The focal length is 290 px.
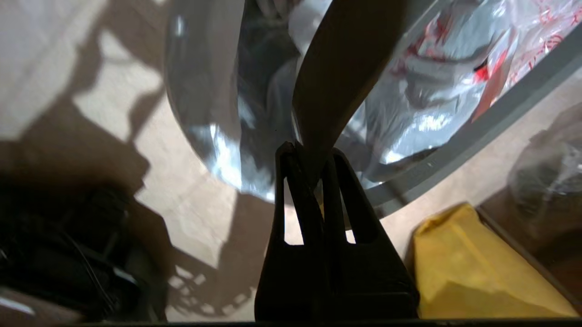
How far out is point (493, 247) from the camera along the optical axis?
59.7cm

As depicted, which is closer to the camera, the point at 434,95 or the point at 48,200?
the point at 434,95

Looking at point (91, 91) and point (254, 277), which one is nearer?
point (91, 91)

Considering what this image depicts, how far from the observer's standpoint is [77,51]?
42.7 centimetres

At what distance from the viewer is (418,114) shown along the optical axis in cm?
23.4

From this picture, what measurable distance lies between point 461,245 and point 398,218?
139mm

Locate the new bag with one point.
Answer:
(408,91)

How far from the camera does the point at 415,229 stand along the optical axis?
28.66 inches

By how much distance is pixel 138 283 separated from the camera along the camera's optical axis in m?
0.441

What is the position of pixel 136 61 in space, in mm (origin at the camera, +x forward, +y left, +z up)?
(446, 236, 158)

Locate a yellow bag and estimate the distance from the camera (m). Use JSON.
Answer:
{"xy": [473, 273], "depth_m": 0.607}

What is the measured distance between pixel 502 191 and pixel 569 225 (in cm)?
14.8

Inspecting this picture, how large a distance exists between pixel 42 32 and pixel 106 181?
0.841 ft

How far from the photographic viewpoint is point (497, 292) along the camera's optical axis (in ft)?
1.847

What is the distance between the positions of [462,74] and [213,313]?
0.822 m

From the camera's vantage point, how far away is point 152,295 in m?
0.451

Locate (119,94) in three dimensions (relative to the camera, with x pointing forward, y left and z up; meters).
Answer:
(0.467, 0.275, 0.113)

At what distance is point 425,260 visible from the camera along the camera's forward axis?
686 millimetres

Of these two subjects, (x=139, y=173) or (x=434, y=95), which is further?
(x=139, y=173)
